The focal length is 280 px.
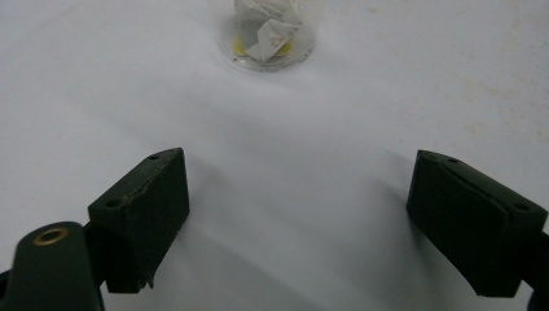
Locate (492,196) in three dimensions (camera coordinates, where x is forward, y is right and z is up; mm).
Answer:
(61, 48, -9)

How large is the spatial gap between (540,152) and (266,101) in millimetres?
112

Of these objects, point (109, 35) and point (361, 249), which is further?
point (109, 35)

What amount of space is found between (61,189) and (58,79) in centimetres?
5.7

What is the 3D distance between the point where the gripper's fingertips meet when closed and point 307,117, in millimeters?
24

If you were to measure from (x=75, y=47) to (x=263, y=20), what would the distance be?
96mm

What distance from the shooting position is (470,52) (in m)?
0.136

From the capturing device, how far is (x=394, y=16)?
0.148m

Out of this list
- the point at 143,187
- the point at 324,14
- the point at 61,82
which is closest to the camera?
the point at 143,187

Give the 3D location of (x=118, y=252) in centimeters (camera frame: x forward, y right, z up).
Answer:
(6.1, -3.4, -2.1)

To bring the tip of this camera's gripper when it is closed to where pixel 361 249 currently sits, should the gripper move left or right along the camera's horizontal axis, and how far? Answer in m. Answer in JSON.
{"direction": "right", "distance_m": 0.021}

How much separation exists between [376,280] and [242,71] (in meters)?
0.100

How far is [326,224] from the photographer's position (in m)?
0.098

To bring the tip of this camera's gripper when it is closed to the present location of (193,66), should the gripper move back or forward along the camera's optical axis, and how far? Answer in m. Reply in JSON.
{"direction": "forward", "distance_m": 0.019}

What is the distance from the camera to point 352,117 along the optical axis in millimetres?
118

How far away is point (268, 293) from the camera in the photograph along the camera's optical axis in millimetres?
88

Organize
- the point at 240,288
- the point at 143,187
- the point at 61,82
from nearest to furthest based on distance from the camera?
the point at 143,187, the point at 240,288, the point at 61,82

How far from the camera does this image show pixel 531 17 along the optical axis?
148mm

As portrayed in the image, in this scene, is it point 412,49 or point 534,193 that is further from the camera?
point 412,49

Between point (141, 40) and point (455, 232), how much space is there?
15.2 cm

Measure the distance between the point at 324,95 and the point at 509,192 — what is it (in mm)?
77

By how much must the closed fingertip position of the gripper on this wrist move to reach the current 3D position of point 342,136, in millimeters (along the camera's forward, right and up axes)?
(2, 19, 14)

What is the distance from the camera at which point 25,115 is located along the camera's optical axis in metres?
0.119

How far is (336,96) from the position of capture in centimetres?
12.3

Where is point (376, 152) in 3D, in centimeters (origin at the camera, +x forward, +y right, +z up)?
(11.1, 4.0, 0.1)

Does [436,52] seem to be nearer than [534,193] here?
No

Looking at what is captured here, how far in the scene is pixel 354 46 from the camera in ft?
0.451
